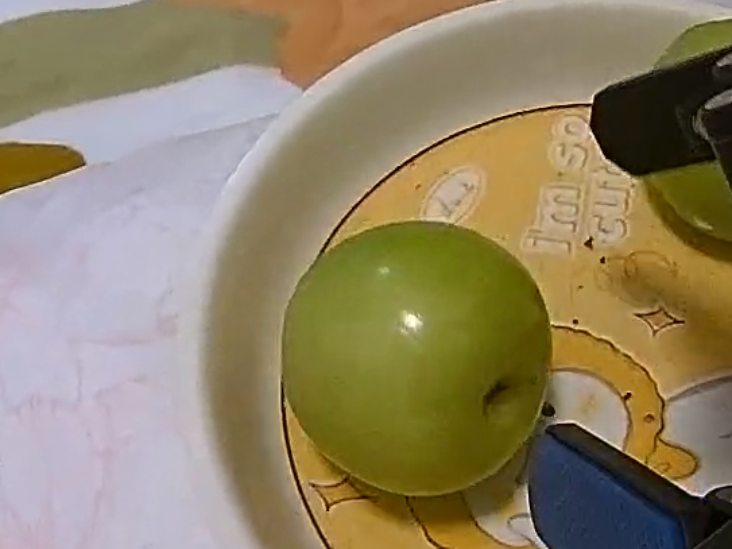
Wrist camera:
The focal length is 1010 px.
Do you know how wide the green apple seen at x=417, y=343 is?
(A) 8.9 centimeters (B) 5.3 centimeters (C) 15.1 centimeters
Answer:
B
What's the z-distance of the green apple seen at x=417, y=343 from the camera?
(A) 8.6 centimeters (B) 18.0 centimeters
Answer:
B
